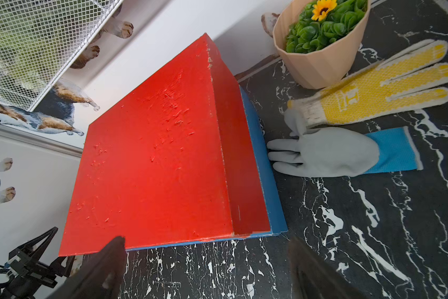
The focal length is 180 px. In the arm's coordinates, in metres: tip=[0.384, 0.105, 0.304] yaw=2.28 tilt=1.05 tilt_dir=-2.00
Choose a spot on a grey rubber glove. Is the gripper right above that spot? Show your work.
Grey rubber glove: at (329, 151)
Where the gripper would land: (251, 241)
Error right in the image ≈ 0.068 m
Error up in the image ≈ 0.125 m
Image right, in the arm's axes = (cos(yaw), sin(yaw)) = (cos(2.28), sin(2.28)) = (-0.651, 0.759)
Image up, in the arm's axes = (-sin(yaw), cos(yaw)) = (-0.759, -0.651)
Move = error right · image right + error up · image up = 0.068 · (-0.651, 0.759) + 0.125 · (-0.759, -0.651) = (-0.139, -0.030) m
Goal = tip + move = (0.384, 0.105) + (-0.139, -0.030) = (0.245, 0.075) m
Length of the move = √((-0.139)² + (-0.030)²) = 0.142 m
Lined up (within 0.02 m)? 0.142 ≥ 0.02, so no
